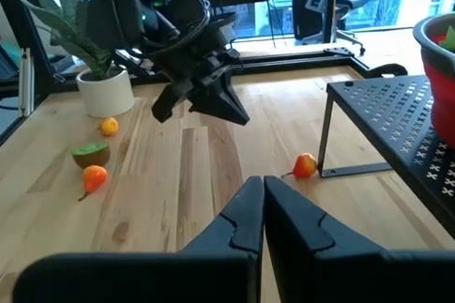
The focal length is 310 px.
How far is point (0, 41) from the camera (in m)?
3.06
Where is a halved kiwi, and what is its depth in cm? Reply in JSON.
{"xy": [91, 154], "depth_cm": 43.0}
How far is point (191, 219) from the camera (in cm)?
36.4
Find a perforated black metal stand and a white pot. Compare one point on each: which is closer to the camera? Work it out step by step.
Perforated black metal stand: at (347, 171), depth ≈ 42.3 cm
White pot: at (107, 95), depth ≈ 57.3 cm
Depths: 42.3 < 57.3
Answer: perforated black metal stand
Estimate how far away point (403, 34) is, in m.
3.53
